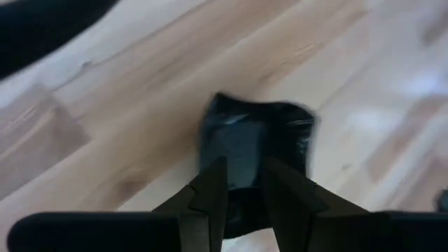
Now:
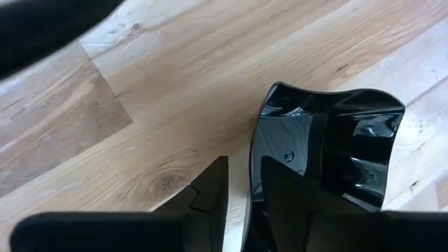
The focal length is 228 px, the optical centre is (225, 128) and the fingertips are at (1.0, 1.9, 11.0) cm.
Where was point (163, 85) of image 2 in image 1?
[117, 104]
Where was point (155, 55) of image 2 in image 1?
[106, 84]
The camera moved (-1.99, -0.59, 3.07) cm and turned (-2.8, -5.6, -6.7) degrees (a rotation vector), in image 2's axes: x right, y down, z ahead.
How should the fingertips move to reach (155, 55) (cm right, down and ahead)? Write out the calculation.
Match in image 1: (106, 84)
Lens distortion: small
Corrected for the turn = (106, 84) rotated by (2.8, 5.6, 6.7) degrees = (138, 63)
Disparity in x = 138 - 155 = -17 px
Pixels from centre = 138 - 225 = -87 px
Depth = (focal length × move right - pixels from centre × move ahead) / disparity = (228 × (-1.99) - (-87) × 3.07) / (-17) = (-453.72 - (-267.09)) / (-17) = -186.63 / (-17) = 11.0 cm
Right of the camera = (x - centre x) × depth / focal length = (155 - 225) × 11.0 / 228 = -3.4 cm
Down from the camera = (y - centre y) × depth / focal length = (55 - 128) × 11.0 / 228 = -3.5 cm
Offset = (right, down, depth) - fingertips = (-3.4, -3.5, 11.0) - (1.0, 1.9, 11.0) = (-4.4, -5.4, 0.0) cm
Between the fingers? no
